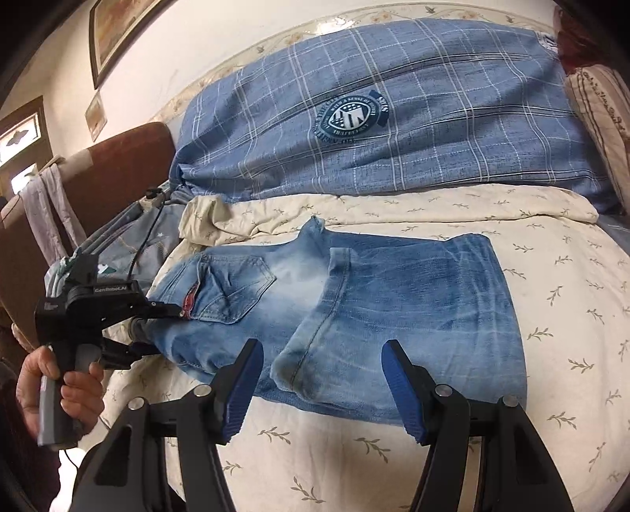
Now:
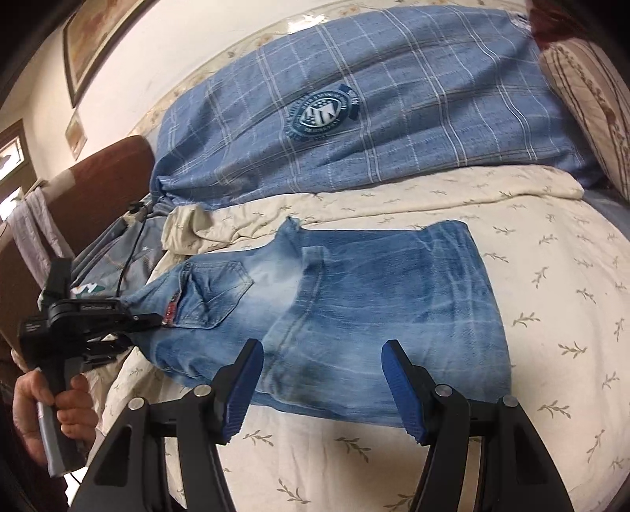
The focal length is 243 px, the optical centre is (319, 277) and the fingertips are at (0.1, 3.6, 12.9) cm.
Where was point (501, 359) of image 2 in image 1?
[519, 369]
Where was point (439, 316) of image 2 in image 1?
[464, 325]
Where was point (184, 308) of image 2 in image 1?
[203, 300]
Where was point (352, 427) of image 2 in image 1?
[374, 427]
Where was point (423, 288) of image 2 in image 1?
[449, 297]
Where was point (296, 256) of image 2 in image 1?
[321, 256]
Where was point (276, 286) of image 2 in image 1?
[300, 285]
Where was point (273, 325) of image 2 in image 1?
[301, 323]
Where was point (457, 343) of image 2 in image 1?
[480, 351]
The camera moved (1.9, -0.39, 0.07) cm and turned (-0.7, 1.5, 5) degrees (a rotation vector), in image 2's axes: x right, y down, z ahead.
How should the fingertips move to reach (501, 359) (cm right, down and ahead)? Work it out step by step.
Same point in image 1: (519, 369)
Lens distortion: too large to triangulate
Depth by eye ≈ 11.4 cm
Right of the camera ≈ 11.4 cm
Down from the camera ≈ 5.1 cm
From the fingertips = (right, down, depth) − fingertips = (11.4, 5.1, 11.4) − (0.1, 3.6, 12.9) = (11.3, 1.5, -1.5) cm
Would closing now pinch that exact spot? no
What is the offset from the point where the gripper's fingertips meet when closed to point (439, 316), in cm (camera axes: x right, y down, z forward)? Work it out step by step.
Same point in image 1: (464, 325)
Lens distortion: too large to triangulate
Depth by eye ≈ 15.9 cm
Right of the camera ≈ 8.7 cm
Down from the camera ≈ 2.8 cm
From the fingertips = (right, down, depth) − fingertips = (8.7, 2.8, 15.9) − (0.1, 3.6, 12.9) = (8.6, -0.8, 3.0) cm
Would closing now pinch that exact spot? no
